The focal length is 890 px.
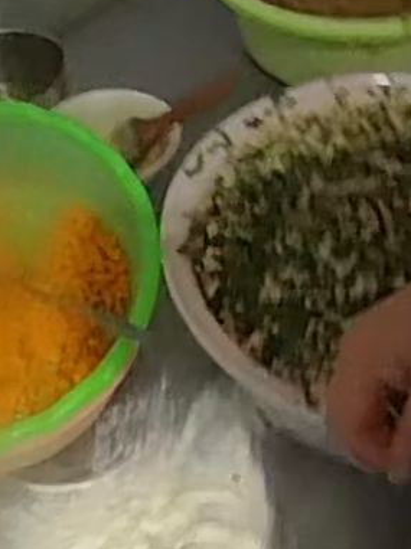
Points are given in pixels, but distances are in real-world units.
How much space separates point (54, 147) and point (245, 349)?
26.1 cm

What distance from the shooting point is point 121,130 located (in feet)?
3.042

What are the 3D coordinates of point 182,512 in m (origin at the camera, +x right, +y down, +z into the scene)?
(-0.018, 0.176, 0.679)

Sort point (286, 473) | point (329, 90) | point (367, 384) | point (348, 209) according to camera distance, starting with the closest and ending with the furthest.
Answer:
point (367, 384) → point (348, 209) → point (286, 473) → point (329, 90)

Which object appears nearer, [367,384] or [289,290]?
[367,384]

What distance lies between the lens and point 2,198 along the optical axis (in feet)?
2.500

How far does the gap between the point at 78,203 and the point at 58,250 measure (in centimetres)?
4.4

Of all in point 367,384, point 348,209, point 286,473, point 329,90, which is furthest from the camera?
point 329,90

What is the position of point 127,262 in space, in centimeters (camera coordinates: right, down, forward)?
(-6.4, -1.0, 72.9)

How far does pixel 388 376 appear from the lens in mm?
435

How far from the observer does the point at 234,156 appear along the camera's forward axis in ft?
2.536

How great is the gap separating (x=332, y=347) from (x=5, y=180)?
0.330m

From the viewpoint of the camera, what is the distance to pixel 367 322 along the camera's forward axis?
1.456 feet

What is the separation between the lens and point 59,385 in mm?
676

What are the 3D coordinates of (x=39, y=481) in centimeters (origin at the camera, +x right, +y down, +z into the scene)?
(-12.9, 16.0, 70.1)

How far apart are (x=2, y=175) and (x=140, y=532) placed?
315mm

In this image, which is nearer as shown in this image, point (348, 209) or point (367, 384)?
point (367, 384)

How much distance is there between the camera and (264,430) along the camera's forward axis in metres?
0.725

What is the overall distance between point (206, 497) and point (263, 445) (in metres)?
0.062

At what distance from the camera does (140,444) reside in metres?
0.719

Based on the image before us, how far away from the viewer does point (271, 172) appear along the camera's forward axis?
0.711 m
